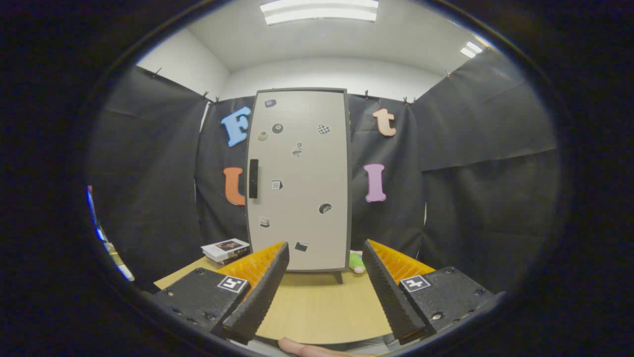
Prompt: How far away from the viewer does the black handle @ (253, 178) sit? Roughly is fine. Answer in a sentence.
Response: Along the camera's viewing axis, the black handle @ (253, 178) is 55 cm out.

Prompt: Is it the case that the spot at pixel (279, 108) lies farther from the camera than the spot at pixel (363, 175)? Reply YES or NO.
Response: NO

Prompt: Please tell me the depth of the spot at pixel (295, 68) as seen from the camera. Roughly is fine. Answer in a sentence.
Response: The spot at pixel (295, 68) appears at a camera distance of 126 cm.

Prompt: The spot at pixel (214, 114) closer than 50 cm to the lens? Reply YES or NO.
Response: NO

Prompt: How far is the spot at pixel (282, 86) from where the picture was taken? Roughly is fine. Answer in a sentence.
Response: In this image, the depth of the spot at pixel (282, 86) is roughly 122 cm.

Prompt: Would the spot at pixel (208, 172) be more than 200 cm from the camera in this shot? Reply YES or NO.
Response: NO

